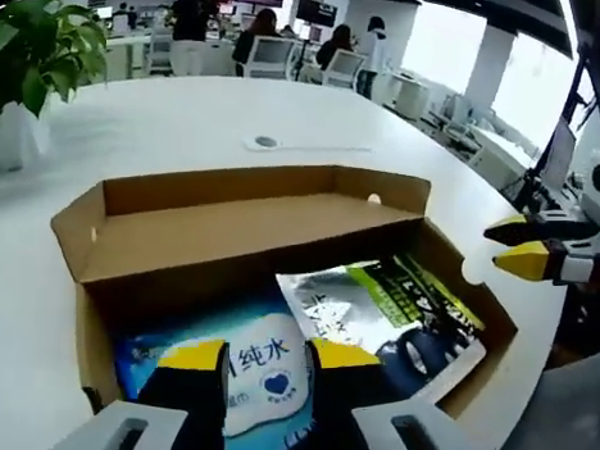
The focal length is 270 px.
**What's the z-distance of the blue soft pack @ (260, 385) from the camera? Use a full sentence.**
From the viewpoint of this photo, the blue soft pack @ (260, 385) is 15.2 cm away.

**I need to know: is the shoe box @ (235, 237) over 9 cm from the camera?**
Yes.

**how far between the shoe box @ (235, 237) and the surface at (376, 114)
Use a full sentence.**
A string stretched from the shoe box @ (235, 237) to the surface at (376, 114) would measure 86.8 cm.

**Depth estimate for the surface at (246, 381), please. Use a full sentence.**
As far as I can tell, the surface at (246, 381) is 15.2 cm from the camera.

